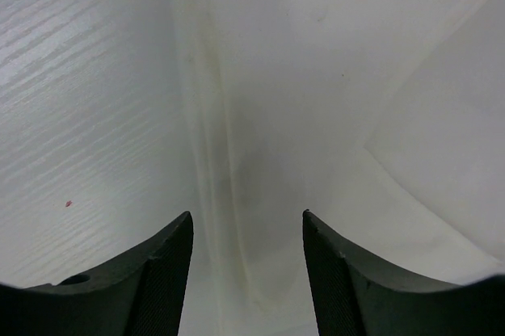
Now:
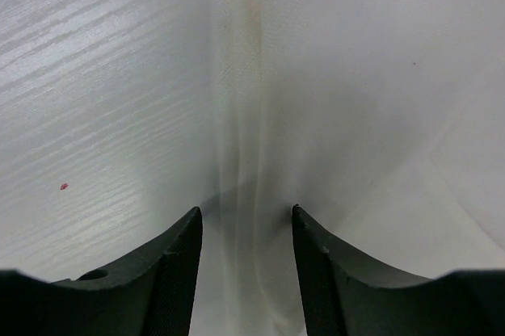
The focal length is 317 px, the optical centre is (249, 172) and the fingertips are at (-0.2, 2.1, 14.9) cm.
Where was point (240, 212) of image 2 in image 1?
[219, 205]
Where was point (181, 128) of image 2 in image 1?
[160, 144]
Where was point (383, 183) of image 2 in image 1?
[330, 171]
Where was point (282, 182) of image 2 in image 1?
[252, 177]
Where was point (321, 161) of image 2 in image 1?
[281, 158]
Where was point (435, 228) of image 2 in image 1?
[377, 201]
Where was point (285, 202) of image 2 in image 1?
[257, 193]
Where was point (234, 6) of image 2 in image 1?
[195, 43]
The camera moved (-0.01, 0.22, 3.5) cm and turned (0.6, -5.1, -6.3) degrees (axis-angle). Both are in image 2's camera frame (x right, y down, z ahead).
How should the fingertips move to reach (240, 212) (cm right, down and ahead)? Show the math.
Same point in image 1: (219, 205)
Lens distortion: small
Without the rotation = (219, 205) rotated by (-0.6, 5.1, 6.3) degrees = (244, 206)
Parallax in y = 206 - 212 = -6 px, too small to triangulate
Depth ≈ 15.7 cm
Right of the camera = (x - centre x) * depth / focal length = (240 - 249) * 15.7 / 317 = -0.4 cm
Down from the camera = (y - centre y) * depth / focal length = (212 - 172) * 15.7 / 317 = 2.0 cm
Offset = (right, down, depth) - fingertips = (-0.4, 2.0, 15.7) - (-0.2, 2.1, 14.9) = (-0.2, -0.1, 0.8) cm
Between the fingers? maybe
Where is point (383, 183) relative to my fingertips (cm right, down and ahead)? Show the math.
Same point in image 1: (330, 171)
Lens distortion: small
Without the rotation = (330, 171) rotated by (-0.6, 5.1, 6.3) degrees = (360, 185)
Parallax in x = 360 - 383 = -23 px
Pixels from centre = 360 - 249 = 111 px
Depth = (focal length * move right - pixels from centre * move ahead) / parallax = (317 * (-0.01) - 111 * 3.5) / (-23) = (-3.17 - 388.5) / (-23) = -391.67 / (-23) = 17.0 cm
Right of the camera = (x - centre x) * depth / focal length = (383 - 249) * 17.0 / 317 = 7.2 cm
Down from the camera = (y - centre y) * depth / focal length = (183 - 172) * 17.0 / 317 = 0.6 cm
Offset = (right, down, depth) - fingertips = (7.2, 0.6, 17.0) - (-0.2, 2.1, 14.9) = (7.4, -1.5, 2.1) cm
Between the fingers? no
